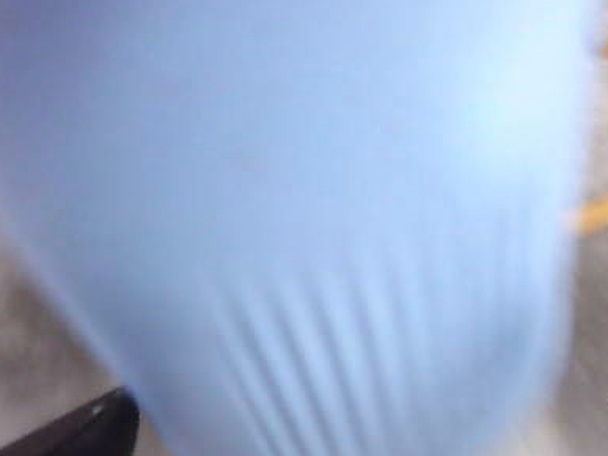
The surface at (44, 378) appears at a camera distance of 7.2 inches.
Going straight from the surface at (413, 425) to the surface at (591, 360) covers 3.2 inches.
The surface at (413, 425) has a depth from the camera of 4.8 inches.
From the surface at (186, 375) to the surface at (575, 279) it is 4.4 inches.
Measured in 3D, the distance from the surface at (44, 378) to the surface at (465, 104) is 4.8 inches.
